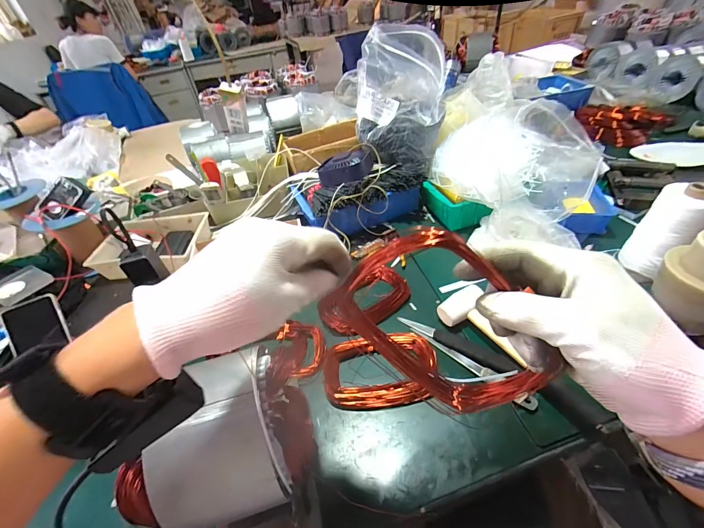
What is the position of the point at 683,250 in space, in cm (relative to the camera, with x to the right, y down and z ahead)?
(50.8, -2.1, 49.5)

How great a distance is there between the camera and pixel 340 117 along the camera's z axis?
1.39m

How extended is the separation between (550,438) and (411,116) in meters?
0.68

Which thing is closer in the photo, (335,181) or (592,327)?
(592,327)

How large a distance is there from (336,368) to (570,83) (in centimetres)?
148.1

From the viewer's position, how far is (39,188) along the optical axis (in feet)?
2.92

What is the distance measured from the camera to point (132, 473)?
0.28m

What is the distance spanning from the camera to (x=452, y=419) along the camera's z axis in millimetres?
458

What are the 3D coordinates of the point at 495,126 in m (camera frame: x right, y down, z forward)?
(0.334, -0.321, 0.752)

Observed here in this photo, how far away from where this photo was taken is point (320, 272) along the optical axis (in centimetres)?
25.8

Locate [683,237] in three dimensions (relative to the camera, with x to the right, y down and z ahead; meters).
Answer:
(0.555, -0.045, 0.540)

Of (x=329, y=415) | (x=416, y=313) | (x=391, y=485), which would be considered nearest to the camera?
(x=391, y=485)

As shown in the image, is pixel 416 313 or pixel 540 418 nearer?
pixel 540 418

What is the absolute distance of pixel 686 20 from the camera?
67.66 inches

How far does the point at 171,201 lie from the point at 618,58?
6.387 feet

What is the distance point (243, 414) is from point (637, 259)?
74.1cm

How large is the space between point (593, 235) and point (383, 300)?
1.723 ft

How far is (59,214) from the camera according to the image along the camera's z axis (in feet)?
2.44

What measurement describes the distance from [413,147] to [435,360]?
0.51 m

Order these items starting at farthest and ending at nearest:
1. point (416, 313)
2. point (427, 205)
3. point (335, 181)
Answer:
point (427, 205), point (335, 181), point (416, 313)

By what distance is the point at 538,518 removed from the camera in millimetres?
470

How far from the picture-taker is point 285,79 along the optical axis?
1455 mm

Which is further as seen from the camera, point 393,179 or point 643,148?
point 643,148
